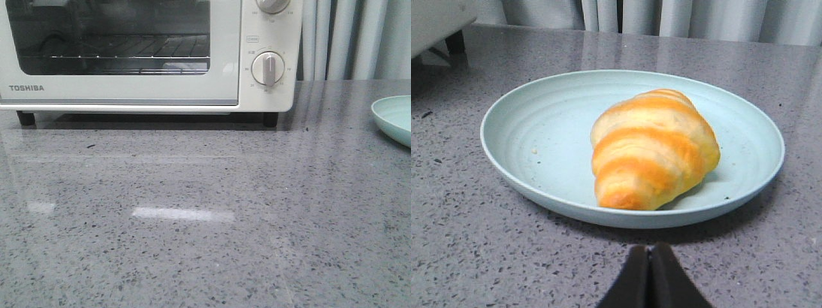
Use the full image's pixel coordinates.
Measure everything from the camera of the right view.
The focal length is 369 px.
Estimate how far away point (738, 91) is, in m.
0.394
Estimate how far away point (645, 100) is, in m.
0.229
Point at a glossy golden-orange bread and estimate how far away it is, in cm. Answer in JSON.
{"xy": [653, 149], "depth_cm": 20.4}
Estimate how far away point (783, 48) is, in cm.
55.4
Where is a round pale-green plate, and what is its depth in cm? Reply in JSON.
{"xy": [530, 134], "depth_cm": 27.0}
